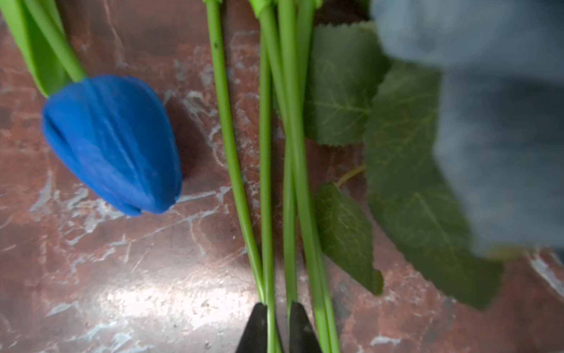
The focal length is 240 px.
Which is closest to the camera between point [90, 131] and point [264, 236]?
Point [90, 131]
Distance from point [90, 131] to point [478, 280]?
11.7 cm
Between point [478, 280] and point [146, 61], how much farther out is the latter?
2.3 cm
